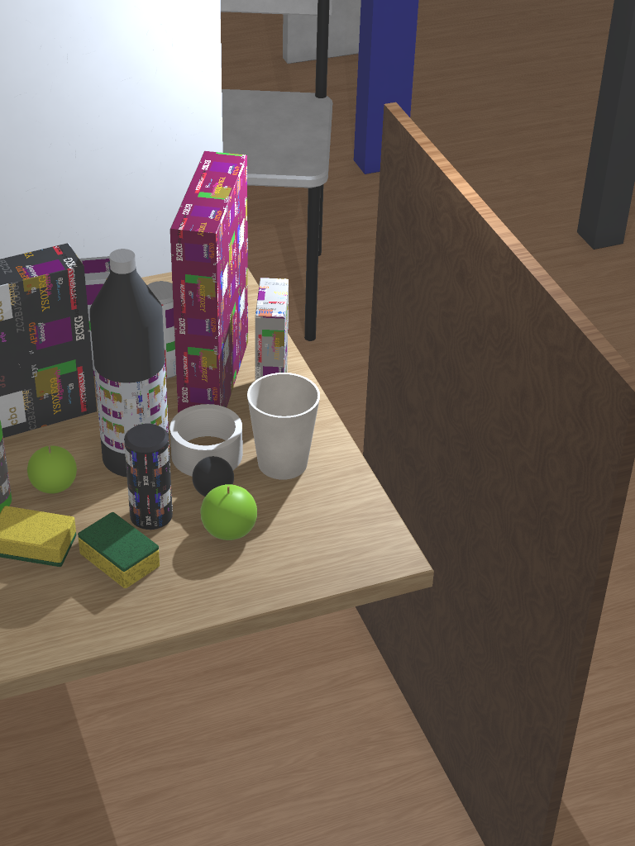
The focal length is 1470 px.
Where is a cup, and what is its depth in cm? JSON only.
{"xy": [283, 434], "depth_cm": 184.5}
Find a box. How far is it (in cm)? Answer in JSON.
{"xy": [271, 327], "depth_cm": 190.3}
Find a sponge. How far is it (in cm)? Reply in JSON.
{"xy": [35, 535], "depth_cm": 177.0}
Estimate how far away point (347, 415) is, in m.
3.40
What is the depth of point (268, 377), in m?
1.89
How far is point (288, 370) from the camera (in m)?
2.09
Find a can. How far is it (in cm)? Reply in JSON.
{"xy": [149, 476], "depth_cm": 176.8}
